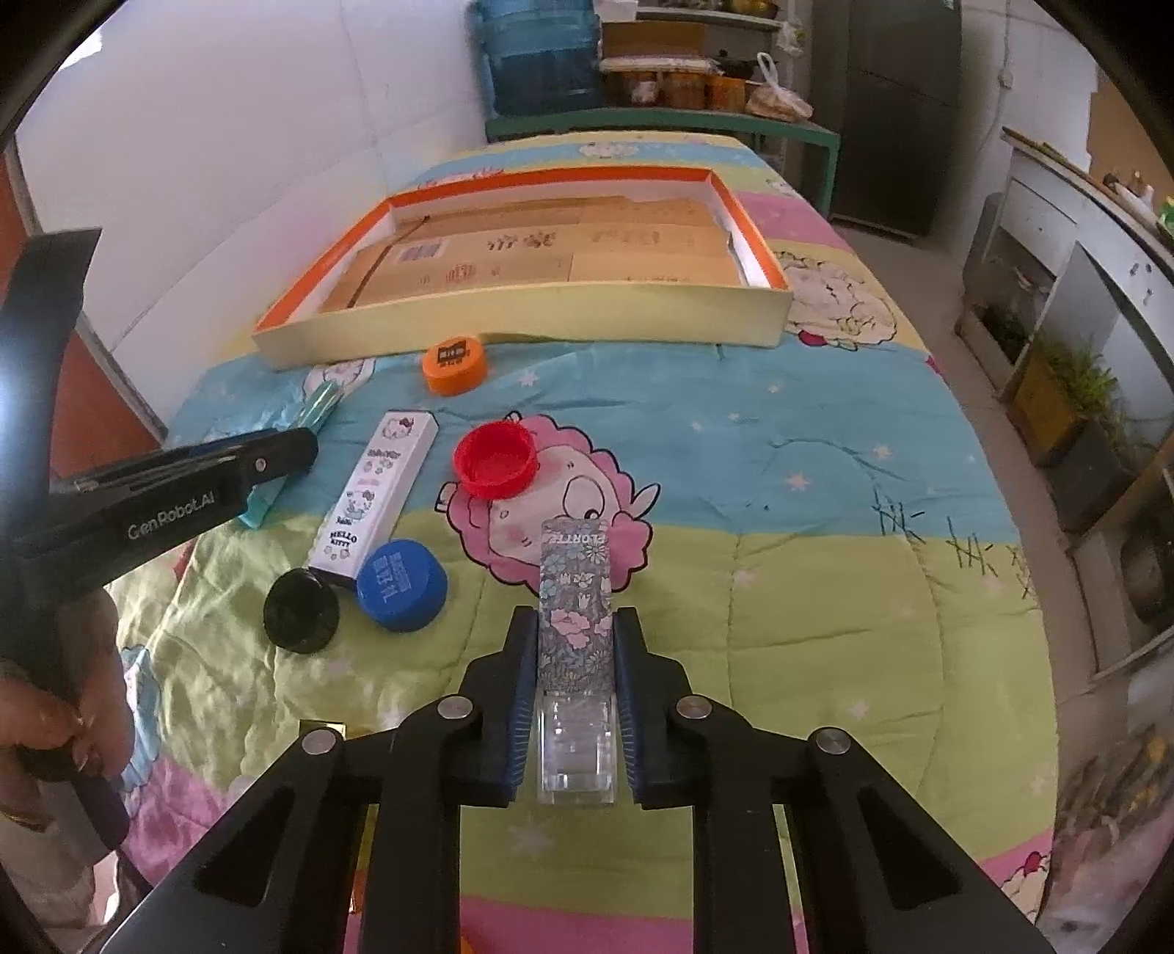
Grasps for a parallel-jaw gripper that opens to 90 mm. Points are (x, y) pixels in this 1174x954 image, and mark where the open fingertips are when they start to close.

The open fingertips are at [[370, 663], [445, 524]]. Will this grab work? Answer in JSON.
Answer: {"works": true}

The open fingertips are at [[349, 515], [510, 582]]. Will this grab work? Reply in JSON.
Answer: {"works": false, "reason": "finger_hits_object"}

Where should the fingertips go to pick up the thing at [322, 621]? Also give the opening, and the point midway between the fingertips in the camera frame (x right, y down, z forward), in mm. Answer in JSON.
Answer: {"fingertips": [[313, 514], [489, 594]], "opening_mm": 88, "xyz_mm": [-69, 17, 152]}

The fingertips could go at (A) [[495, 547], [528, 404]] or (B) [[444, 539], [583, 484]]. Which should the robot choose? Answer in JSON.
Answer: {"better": "A", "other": "slips"}

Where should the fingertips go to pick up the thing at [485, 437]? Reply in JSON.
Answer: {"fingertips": [[433, 490], [563, 443]]}

